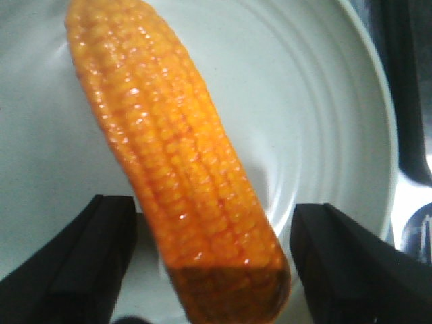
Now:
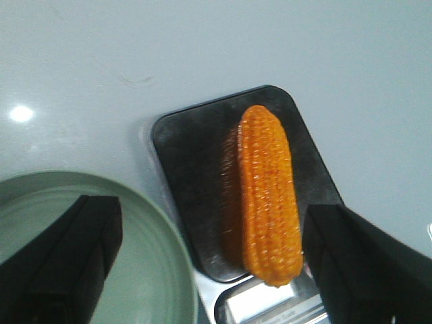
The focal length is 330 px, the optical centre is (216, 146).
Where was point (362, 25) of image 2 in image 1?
out of view
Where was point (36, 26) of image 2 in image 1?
out of view
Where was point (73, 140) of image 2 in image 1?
out of view
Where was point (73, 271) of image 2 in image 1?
on the gripper
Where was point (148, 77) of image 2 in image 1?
out of view
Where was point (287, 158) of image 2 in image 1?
moved
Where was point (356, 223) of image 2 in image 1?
on the gripper
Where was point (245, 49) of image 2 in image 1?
out of view
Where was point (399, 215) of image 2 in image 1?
out of view
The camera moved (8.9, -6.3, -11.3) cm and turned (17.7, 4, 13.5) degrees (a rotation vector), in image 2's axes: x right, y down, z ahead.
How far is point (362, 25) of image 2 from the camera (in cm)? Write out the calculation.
Same point in image 1: out of view, so can't triangulate
Depth ≈ 40.6 cm
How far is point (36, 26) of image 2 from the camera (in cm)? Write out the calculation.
Same point in image 1: out of view, so can't triangulate
Depth ≈ 31.1 cm
